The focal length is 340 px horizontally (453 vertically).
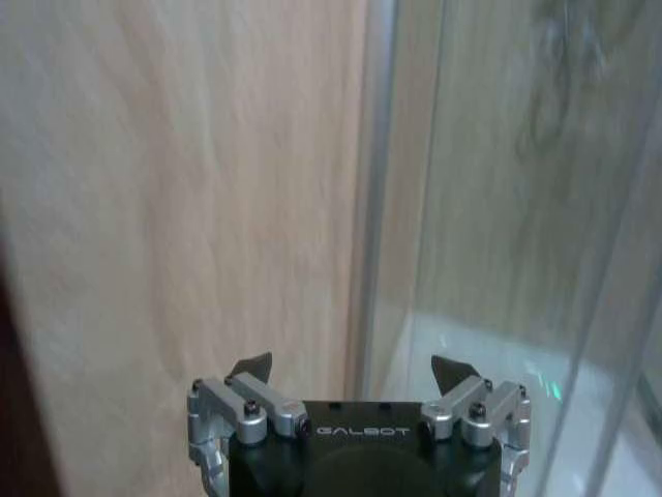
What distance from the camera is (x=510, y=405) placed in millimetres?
141

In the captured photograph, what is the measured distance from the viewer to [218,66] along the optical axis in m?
0.244

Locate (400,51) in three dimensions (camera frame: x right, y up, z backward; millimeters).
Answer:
(100, 230, -513)

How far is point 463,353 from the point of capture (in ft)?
1.909

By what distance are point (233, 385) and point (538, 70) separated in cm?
52.2

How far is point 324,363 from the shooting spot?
0.517 meters

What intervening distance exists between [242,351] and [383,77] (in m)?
0.374

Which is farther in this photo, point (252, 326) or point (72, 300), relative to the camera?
point (252, 326)

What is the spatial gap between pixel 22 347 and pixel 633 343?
670 millimetres

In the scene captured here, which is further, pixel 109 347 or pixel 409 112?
pixel 409 112

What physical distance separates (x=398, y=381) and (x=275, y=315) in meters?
0.346

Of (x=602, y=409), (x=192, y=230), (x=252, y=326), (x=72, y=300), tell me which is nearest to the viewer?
(x=72, y=300)

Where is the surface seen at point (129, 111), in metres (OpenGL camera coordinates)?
(-0.118, 0.061, -0.193)

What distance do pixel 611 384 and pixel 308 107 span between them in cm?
53.6

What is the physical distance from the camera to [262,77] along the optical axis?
0.289 meters

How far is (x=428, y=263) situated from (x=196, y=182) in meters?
0.423

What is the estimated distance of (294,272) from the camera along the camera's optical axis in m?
0.391

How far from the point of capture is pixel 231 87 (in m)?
0.259

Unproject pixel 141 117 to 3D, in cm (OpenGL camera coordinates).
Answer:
(-11.5, 6.0, -19.9)

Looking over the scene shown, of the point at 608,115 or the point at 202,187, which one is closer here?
the point at 202,187

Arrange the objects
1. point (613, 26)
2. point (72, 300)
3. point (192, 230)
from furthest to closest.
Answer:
point (613, 26) > point (192, 230) > point (72, 300)

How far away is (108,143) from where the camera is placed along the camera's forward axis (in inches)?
7.29

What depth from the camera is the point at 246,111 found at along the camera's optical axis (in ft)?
0.913
